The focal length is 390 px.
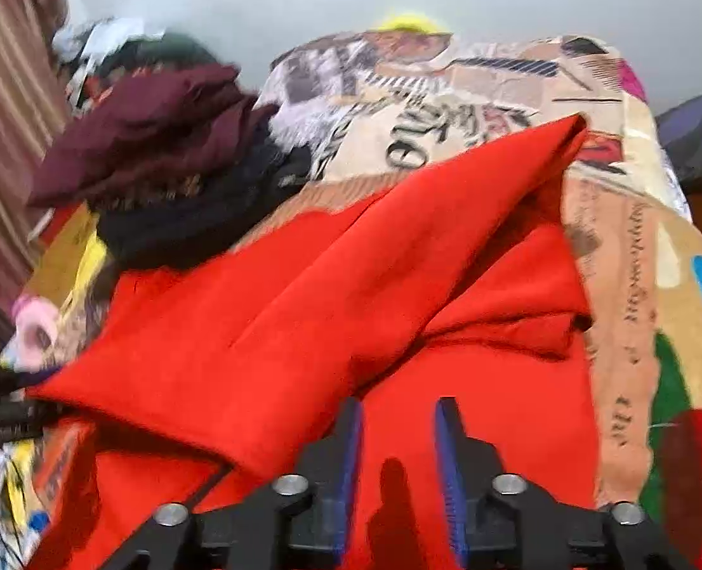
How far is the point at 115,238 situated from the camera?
46.9 cm

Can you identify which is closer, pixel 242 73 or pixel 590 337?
pixel 590 337

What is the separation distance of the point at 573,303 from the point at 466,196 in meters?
0.079

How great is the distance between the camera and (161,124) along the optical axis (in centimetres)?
34.5

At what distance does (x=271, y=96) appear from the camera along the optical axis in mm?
682

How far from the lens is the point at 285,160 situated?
52.7 centimetres

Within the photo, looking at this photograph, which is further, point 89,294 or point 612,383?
point 89,294

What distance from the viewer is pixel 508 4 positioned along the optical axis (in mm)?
1054

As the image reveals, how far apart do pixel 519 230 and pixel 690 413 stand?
0.156 metres

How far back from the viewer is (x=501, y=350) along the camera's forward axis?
7.01 inches

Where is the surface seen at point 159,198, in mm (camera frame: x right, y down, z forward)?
(-234, -108, 426)

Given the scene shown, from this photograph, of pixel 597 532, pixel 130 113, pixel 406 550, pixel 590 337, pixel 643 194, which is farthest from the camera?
pixel 130 113

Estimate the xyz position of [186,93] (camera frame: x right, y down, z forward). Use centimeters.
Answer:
(-17.6, -20.2, 34.7)

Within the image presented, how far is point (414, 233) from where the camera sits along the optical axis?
19.0cm

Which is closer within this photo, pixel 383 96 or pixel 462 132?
pixel 462 132

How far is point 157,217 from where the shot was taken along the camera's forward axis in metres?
0.446

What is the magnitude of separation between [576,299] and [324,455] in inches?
6.23

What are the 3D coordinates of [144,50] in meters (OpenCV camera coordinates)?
(-0.868, -0.969, 1.217)

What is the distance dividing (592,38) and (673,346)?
755 millimetres

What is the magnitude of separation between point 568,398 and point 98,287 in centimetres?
62.0

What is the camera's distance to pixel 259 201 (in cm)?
46.4

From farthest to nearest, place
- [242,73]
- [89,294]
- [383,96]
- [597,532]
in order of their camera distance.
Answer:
[242,73] → [383,96] → [89,294] → [597,532]

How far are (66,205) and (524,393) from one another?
0.508 m
